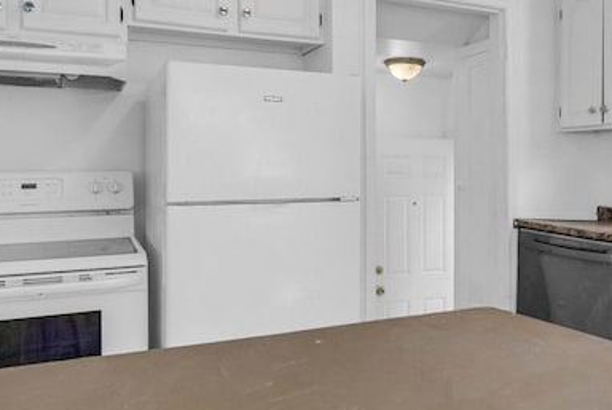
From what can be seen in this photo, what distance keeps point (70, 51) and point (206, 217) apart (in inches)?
33.7

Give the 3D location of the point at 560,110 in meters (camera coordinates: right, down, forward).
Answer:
(1.53, -0.57, 3.30)

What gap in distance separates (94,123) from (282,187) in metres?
1.07

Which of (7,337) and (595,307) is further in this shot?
(595,307)

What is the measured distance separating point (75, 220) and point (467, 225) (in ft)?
7.47

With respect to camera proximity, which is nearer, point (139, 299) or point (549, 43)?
point (139, 299)

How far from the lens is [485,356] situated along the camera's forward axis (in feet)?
2.25

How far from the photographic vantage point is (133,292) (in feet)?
7.32

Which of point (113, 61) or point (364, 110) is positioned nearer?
point (113, 61)

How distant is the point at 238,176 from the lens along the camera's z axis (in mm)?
2359

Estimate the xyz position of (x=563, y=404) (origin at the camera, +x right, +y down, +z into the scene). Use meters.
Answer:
(0.25, 0.19, 0.54)

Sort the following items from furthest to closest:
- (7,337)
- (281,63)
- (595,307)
(281,63) → (595,307) → (7,337)

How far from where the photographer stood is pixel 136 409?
1.90 ft

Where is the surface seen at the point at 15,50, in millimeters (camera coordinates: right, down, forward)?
(-1110, -601, 2341)

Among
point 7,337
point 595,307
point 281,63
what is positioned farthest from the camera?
point 281,63

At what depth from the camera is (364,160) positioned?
9.55ft

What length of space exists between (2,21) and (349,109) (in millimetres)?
1447

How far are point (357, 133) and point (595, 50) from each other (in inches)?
60.5

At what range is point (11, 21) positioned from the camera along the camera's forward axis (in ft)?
8.06

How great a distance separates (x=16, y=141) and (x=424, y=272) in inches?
119

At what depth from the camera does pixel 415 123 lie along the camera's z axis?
542 cm

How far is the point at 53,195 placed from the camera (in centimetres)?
278

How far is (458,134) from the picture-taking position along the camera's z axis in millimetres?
3772
